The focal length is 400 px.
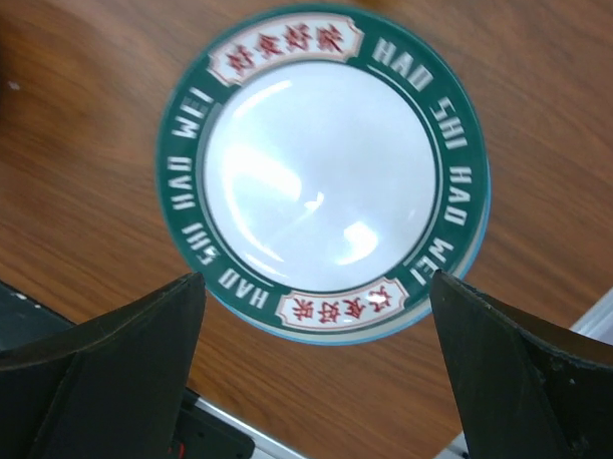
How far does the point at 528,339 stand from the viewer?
79mm

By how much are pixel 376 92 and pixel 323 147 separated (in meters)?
0.044

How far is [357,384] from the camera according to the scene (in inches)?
12.96

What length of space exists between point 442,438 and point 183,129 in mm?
325

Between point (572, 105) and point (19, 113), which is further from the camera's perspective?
point (19, 113)

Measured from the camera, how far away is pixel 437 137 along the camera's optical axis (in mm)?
226

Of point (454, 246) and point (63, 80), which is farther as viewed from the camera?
point (63, 80)

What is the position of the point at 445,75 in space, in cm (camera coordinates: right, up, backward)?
(7.5, 8.3, -20.9)

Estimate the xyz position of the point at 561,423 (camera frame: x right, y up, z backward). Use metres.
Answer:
(0.044, -0.034, -0.066)

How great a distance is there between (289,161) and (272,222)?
0.042m

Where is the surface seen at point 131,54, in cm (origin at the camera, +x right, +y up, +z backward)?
(-11.8, 11.8, -26.8)

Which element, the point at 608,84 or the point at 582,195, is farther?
the point at 582,195

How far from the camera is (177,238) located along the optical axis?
264 mm

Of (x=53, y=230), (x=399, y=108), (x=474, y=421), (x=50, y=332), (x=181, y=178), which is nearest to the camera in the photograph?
(x=474, y=421)

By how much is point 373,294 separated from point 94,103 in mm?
236

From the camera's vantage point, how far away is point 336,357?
323 mm

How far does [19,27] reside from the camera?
0.273m

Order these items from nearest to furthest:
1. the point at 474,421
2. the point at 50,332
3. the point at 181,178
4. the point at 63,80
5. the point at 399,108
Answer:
1. the point at 474,421
2. the point at 399,108
3. the point at 181,178
4. the point at 63,80
5. the point at 50,332

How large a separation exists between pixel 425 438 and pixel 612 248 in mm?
215

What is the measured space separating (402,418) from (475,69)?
0.280 metres

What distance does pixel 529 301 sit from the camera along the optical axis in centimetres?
28.6

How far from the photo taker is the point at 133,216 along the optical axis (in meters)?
0.307

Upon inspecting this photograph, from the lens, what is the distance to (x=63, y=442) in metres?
0.070
